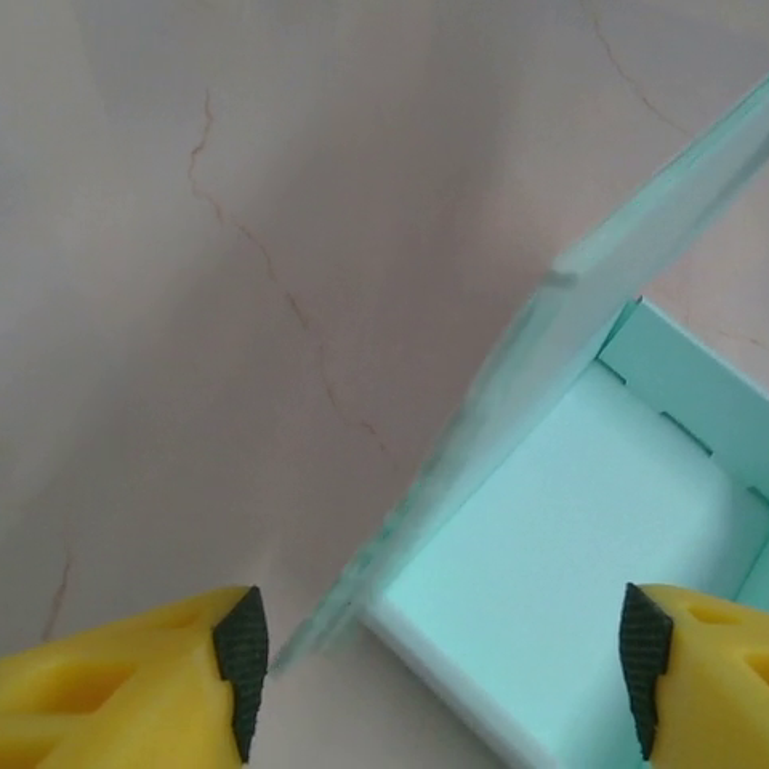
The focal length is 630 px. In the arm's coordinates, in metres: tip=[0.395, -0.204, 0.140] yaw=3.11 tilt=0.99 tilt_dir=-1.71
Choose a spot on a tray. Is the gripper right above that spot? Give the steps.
Tray: pixel (595, 529)
Going straight down, the gripper lands at: (385, 689)
Error right in the picture ~ 0.076 m
Error up in the picture ~ 0.054 m
Picture right, in the arm's axes = (cos(yaw), sin(yaw)) = (cos(3.11), sin(3.11)) = (-1.000, 0.032)
Picture up, in the arm's axes = (-sin(yaw), cos(yaw)) = (-0.032, -1.000)
Move = error right * picture right + error up * picture up = 0.076 * (-1.000, 0.032) + 0.054 * (-0.032, -1.000) = (-0.078, -0.052) m
Goal = tip + move = (0.395, -0.204) + (-0.078, -0.052) = (0.317, -0.256) m
Distance to move = sqrt((-0.078)**2 + (-0.052)**2) = 0.094 m
Lined up (within 0.02 m)? 0.094 >= 0.02, so no
